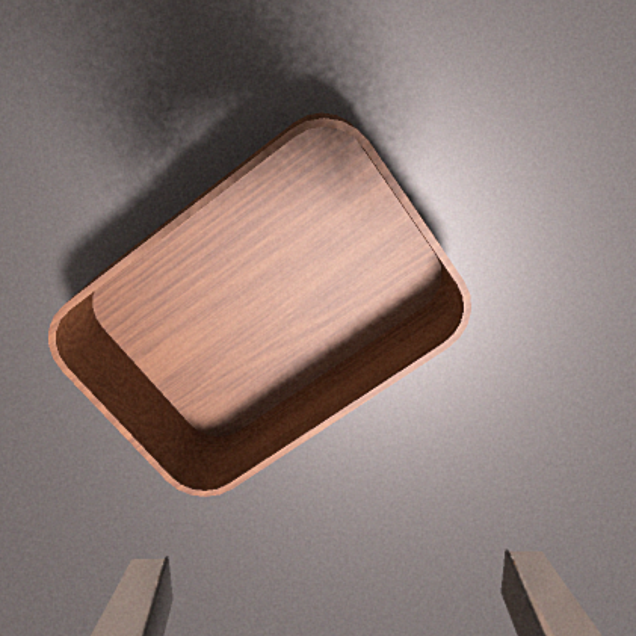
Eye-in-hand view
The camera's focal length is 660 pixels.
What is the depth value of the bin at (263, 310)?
34.1 cm.

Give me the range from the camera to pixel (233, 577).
40.1 cm.

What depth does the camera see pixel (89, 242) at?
33.1 cm.

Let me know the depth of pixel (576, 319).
34.7 cm.

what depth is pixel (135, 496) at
38.1 cm.

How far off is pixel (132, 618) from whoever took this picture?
12.1 cm.

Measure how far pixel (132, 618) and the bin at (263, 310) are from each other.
22.7 cm.

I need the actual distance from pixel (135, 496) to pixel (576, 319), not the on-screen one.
26.4 cm.

